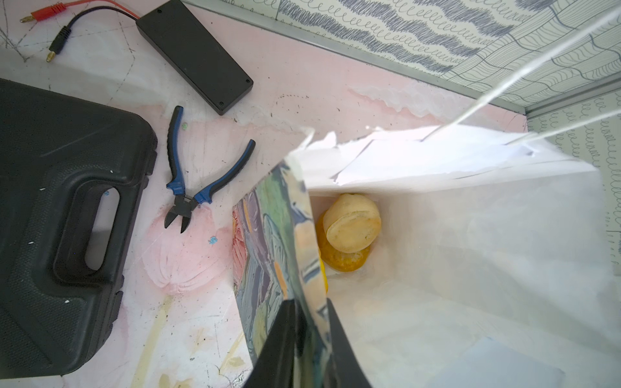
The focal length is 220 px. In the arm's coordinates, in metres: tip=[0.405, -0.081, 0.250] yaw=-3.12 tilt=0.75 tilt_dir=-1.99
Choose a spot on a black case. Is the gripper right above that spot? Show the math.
Black case: at (76, 147)
Where the gripper would land: (245, 259)
Gap right in the image ≈ -0.166 m
Gap up in the image ≈ 0.107 m
Image right, in the arm's axes = (cos(yaw), sin(yaw)) = (cos(-3.12), sin(-3.12)) = (-1.000, -0.022)
Image up, in the arm's axes = (-sin(yaw), cos(yaw)) = (0.022, -1.000)
Move = gap right · image right + gap up · image up = -0.166 · (-1.000, -0.022) + 0.107 · (0.022, -1.000) = (0.168, -0.103) m
Target = tip + move = (0.405, -0.081) + (0.168, -0.103) = (0.573, -0.184) m
Distance to move = √(0.168² + (-0.103)²) = 0.197 m
Lined up (within 0.02 m)? 0.197 ≥ 0.02, so no
